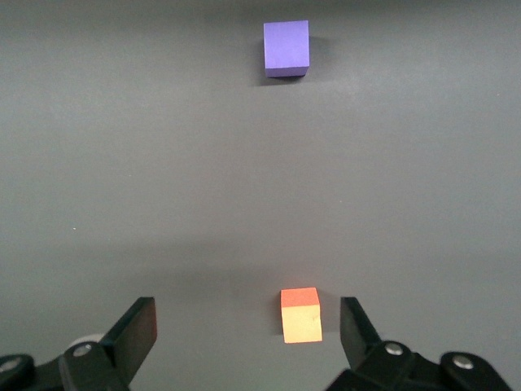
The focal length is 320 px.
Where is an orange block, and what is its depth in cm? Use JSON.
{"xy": [299, 303], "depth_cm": 50.6}
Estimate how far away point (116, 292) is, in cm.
56.8
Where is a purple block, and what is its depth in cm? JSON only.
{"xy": [286, 38], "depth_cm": 42.7}
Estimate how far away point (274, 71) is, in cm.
45.1
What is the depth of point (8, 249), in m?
0.565
